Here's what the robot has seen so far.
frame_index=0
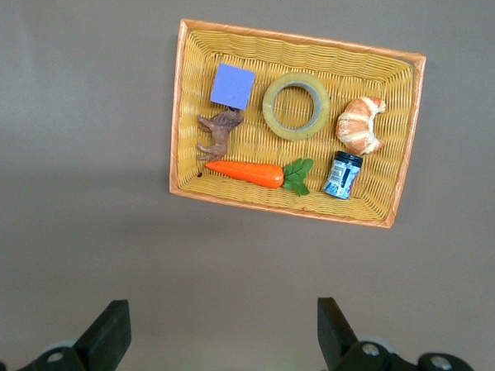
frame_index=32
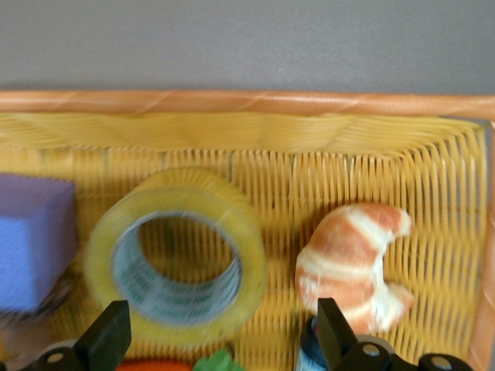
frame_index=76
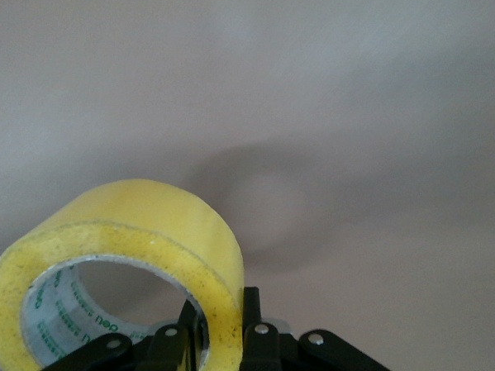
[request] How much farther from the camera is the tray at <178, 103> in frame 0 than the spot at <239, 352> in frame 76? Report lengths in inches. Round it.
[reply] 15 in
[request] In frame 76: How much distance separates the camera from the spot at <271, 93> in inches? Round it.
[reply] 10 in
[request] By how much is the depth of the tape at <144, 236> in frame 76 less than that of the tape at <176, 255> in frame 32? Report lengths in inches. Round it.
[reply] 5 in
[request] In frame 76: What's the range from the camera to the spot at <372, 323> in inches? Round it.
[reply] 12 in
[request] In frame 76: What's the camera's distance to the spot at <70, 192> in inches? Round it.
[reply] 11 in
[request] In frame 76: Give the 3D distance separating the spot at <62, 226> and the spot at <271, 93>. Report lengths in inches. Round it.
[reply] 8 in
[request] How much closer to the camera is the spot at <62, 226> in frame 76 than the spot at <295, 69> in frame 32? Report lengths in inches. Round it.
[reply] 4 in
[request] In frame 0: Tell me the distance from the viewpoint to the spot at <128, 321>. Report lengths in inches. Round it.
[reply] 6 in
